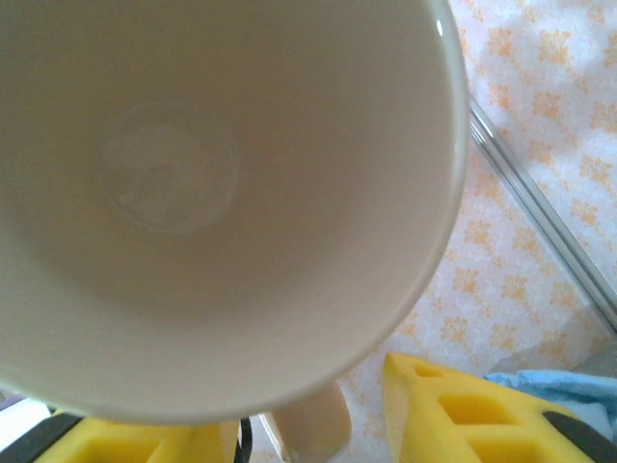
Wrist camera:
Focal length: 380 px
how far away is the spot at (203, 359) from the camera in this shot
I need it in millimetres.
65mm
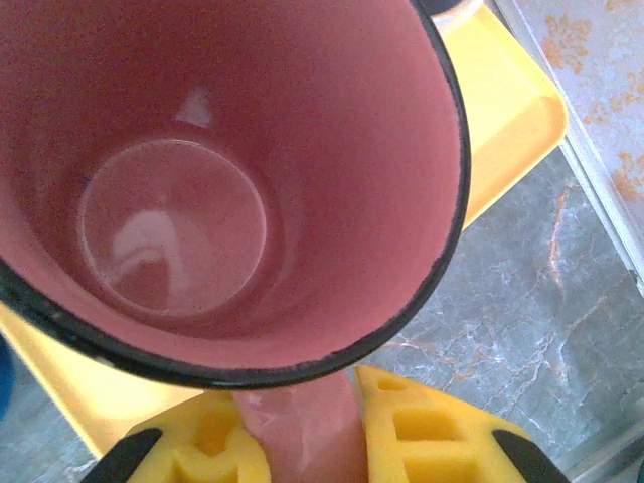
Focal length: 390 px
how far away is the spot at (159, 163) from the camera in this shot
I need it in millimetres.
125mm
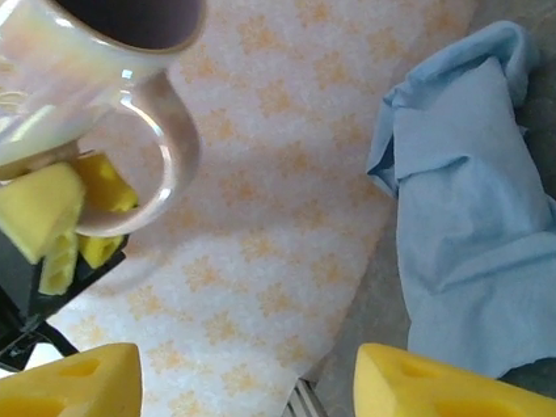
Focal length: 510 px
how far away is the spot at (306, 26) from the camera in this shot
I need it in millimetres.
735mm
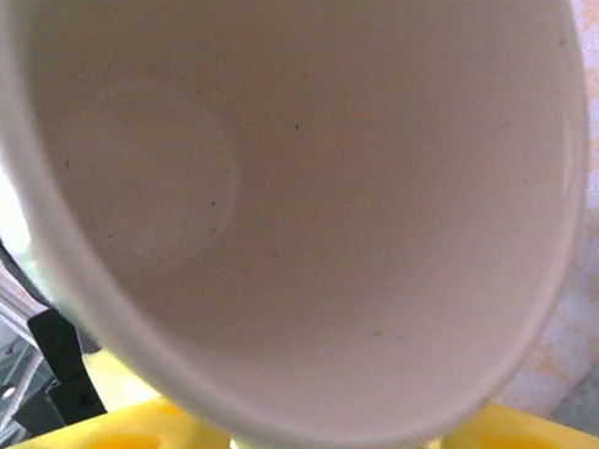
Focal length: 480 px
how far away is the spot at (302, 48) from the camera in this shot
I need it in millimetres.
109mm
